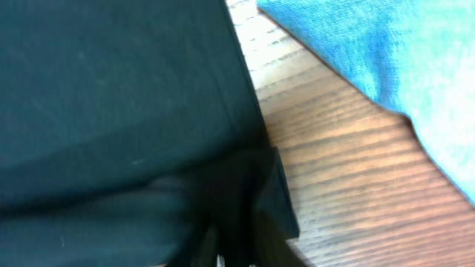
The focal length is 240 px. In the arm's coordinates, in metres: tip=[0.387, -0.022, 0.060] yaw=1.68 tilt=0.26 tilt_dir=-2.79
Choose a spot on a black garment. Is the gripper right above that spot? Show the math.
Black garment: pixel (141, 169)
Spot straight below the gripper: (241, 170)
Gap right in the image ≈ -0.068 m
Gap up in the image ≈ -0.003 m
Image right, in the arm's axes = (cos(yaw), sin(yaw)) = (cos(1.68), sin(1.68)) = (-0.109, 0.994)
Image up, in the arm's axes = (-sin(yaw), cos(yaw)) = (-0.994, -0.109)
Move = gap right · image right + gap up · image up = -0.068 · (-0.109, 0.994) + (-0.003) · (-0.994, -0.109) = (0.010, -0.067) m
New position = tip + move = (0.387, -0.022) + (0.010, -0.067) = (0.397, -0.089) m
Distance to move = √(0.010² + (-0.067)²) = 0.068 m
Lined up (within 0.02 m)? 0.068 ≥ 0.02, so no
